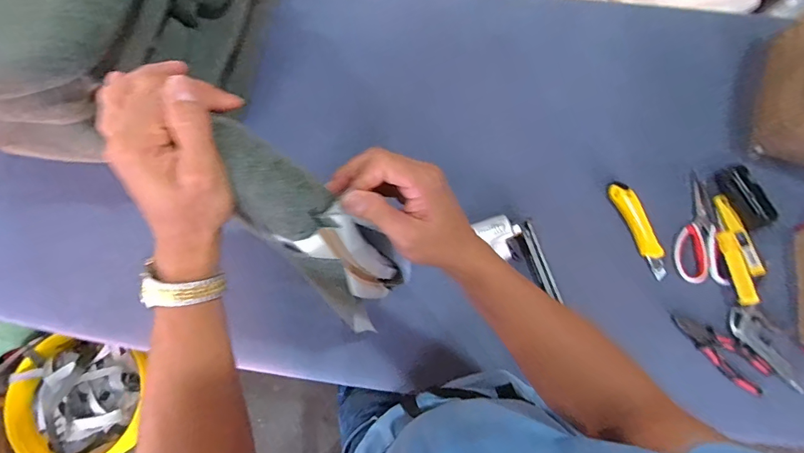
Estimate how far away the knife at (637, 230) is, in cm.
71.2
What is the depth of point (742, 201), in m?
0.692
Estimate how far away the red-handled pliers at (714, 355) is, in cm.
66.1
